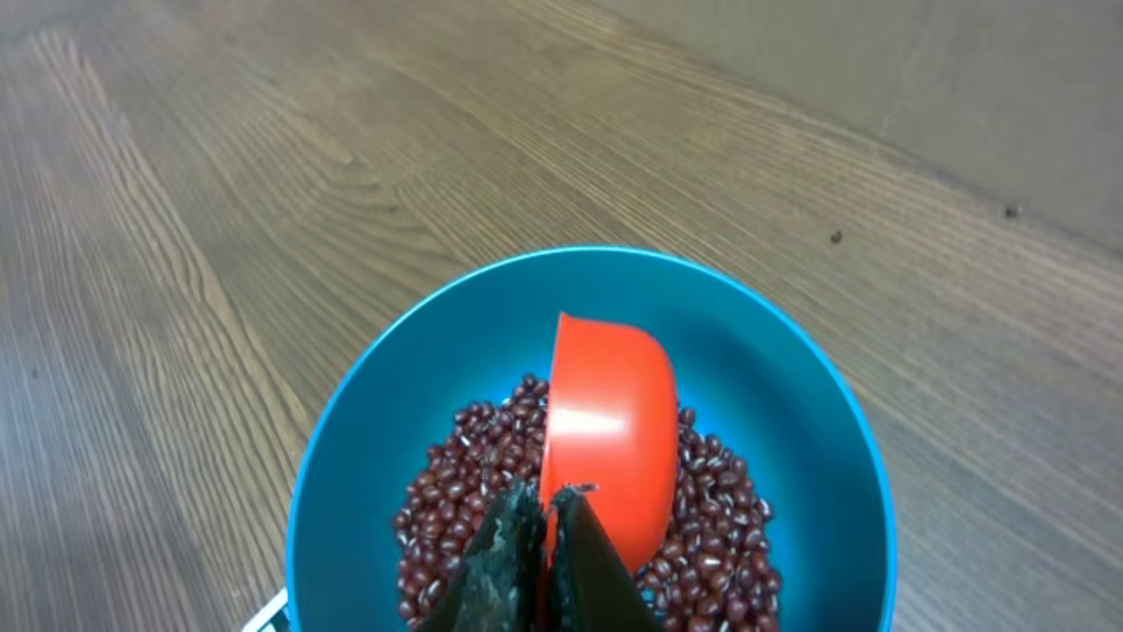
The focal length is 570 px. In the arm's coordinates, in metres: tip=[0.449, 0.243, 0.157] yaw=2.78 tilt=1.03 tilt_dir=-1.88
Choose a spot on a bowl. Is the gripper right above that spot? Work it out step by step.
Bowl: at (765, 392)
Going straight down, the gripper lands at: (593, 626)
Offset right in the picture ≈ 0.065 m
Offset up in the picture ≈ 0.064 m
Picture right, in the arm's axes = (cos(yaw), sin(yaw)) = (cos(2.78), sin(2.78)) = (-0.935, 0.354)
Picture up, in the arm's axes = (-sin(yaw), cos(yaw)) = (-0.354, -0.935)
Move = offset right * picture right + offset up * picture up = 0.065 * (-0.935, 0.354) + 0.064 * (-0.354, -0.935) = (-0.083, -0.037) m
New position = tip + move = (0.449, 0.243) + (-0.083, -0.037) = (0.366, 0.206) m
Distance to move = sqrt((-0.083)^2 + (-0.037)^2) = 0.091 m
Lined up (within 0.02 m)? 0.091 >= 0.02, so no
